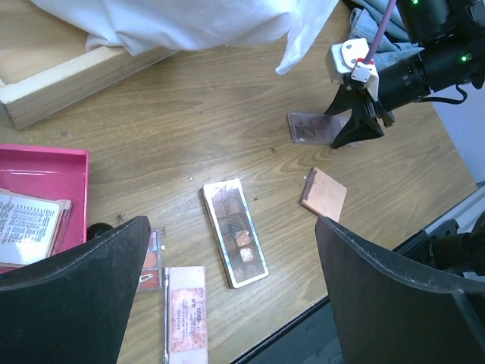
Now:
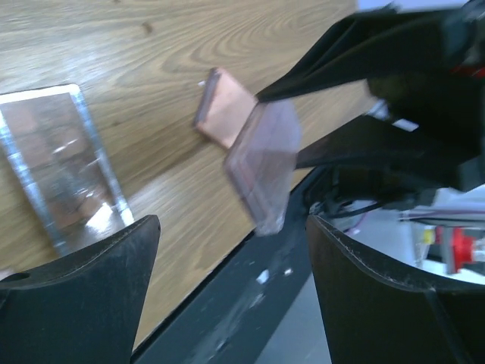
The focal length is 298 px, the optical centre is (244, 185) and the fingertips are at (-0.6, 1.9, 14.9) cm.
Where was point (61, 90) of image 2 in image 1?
[231, 182]
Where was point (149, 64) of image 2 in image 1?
[273, 168]
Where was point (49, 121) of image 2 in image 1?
[226, 196]
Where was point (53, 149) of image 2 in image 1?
[226, 209]
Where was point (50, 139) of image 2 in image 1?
[226, 204]
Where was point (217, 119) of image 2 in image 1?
[316, 198]
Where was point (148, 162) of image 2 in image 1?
[272, 222]
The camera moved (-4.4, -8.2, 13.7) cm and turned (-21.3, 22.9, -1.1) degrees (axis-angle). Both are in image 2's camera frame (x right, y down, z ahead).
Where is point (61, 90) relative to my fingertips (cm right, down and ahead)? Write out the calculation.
Match in image 1: (231, 182)
Lens distortion: small
With the camera's turn undone = (231, 182) rotated by (21.3, -22.9, 1.1) degrees = (95, 55)
Parallax in y = 55 - 90 = -35 px
Pixels from centre = 55 - 185 = -130 px
Depth = (focal length · move down - pixels from centre · move ahead) / parallax = (298 · (-8.2) - (-130) · 13.7) / (-35) = (-2443.6 - (-1781)) / (-35) = -662.6 / (-35) = 18.9 cm
Right of the camera ≈ -11.8 cm
Down from the camera ≈ -6.1 cm
From the fingertips = (right, down, depth) - fingertips = (-11.8, -6.1, 18.9) - (-0.6, 1.9, 14.9) = (-11.2, -8.0, 4.0) cm
Between the fingers? no
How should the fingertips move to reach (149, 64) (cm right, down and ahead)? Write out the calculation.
Match in image 1: (273, 168)
Lens distortion: small
With the camera's turn undone = (273, 168) rotated by (21.3, -22.9, 1.1) degrees = (148, 43)
Parallax in y = 43 - 64 = -21 px
Pixels from centre = 43 - 185 = -142 px
Depth = (focal length · move down - pixels from centre · move ahead) / parallax = (298 · (-8.2) - (-142) · 13.7) / (-21) = (-2443.6 - (-1945.4)) / (-21) = -498.2 / (-21) = 23.7 cm
Right of the camera = (x - centre x) · depth / focal length = (149 - 244) · 23.7 / 298 = -7.6 cm
Down from the camera = (y - centre y) · depth / focal length = (64 - 185) · 23.7 / 298 = -9.6 cm
From the fingertips = (right, down, depth) - fingertips = (-7.6, -9.6, 23.7) - (-0.6, 1.9, 14.9) = (-7.0, -11.5, 8.8) cm
Between the fingers? no
